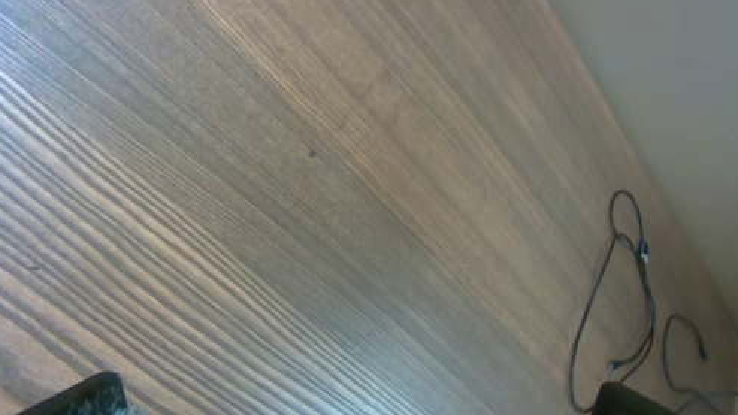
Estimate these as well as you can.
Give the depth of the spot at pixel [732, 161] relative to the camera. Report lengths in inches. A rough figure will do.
Somewhere near 27 in.
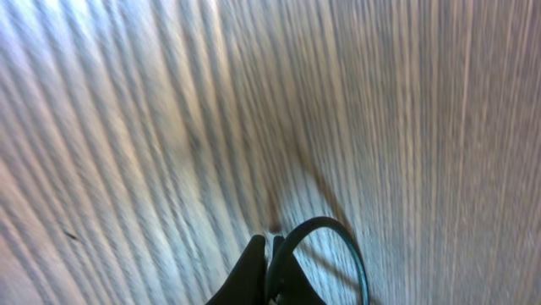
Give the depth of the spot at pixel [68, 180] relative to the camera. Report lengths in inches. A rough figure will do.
Somewhere near 4 in.
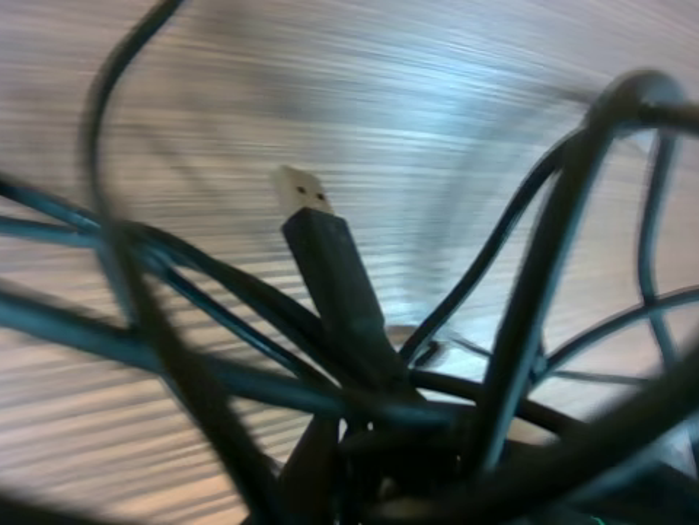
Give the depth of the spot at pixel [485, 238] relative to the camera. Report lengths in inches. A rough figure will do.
Somewhere near 8 in.
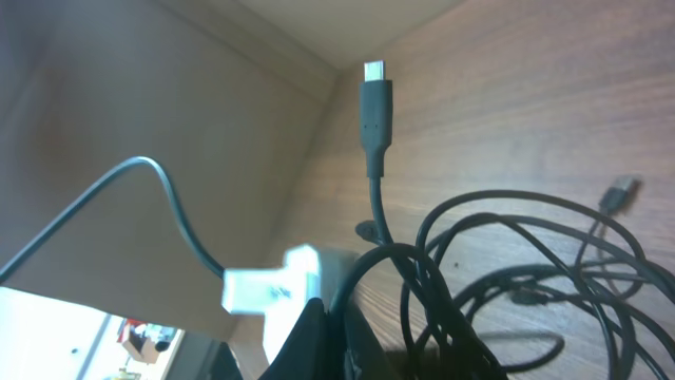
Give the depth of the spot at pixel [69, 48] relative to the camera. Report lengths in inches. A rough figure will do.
Somewhere near 29 in.
